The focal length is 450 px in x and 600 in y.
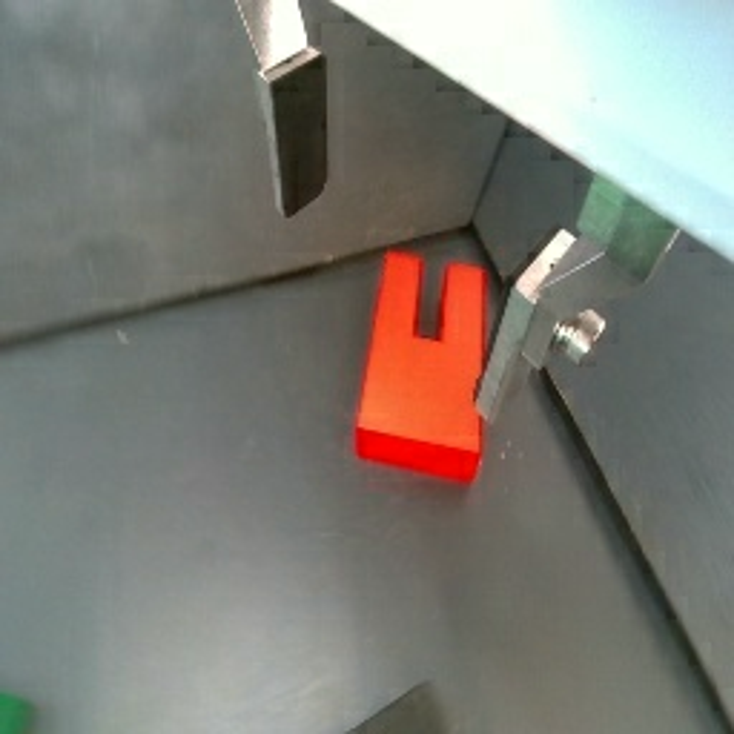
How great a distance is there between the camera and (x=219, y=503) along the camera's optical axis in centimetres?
23.2

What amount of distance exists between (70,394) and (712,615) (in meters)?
0.336

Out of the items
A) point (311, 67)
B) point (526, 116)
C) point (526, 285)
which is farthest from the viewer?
point (311, 67)

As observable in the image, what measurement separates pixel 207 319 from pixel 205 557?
0.120 m

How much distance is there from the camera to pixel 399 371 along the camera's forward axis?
0.242 m

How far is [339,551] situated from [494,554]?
76 mm

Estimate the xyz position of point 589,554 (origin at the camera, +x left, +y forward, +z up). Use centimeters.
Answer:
(-11.4, 22.0, -6.9)

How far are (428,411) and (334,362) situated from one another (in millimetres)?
70

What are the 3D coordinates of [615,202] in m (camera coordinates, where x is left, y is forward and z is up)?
(-0.053, 0.093, 0.026)

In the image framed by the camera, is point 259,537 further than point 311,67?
Yes

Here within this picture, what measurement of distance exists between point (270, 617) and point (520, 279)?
16.3cm

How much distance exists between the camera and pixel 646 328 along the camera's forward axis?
22.8 centimetres

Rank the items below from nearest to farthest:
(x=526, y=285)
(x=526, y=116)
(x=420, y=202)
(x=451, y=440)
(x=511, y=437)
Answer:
(x=526, y=116), (x=526, y=285), (x=451, y=440), (x=511, y=437), (x=420, y=202)

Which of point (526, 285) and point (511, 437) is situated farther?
point (511, 437)

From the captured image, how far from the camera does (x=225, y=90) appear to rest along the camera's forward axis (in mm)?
276

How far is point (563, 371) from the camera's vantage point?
254 millimetres

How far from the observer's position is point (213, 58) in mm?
272

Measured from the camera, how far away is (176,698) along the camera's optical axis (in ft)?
0.627

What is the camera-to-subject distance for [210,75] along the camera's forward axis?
273 mm

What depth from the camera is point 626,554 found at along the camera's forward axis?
22.1 cm

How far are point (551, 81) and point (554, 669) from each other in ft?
0.634

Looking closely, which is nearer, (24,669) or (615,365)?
(24,669)

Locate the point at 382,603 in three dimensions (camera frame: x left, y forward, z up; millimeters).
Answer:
(-11, 210, -82)
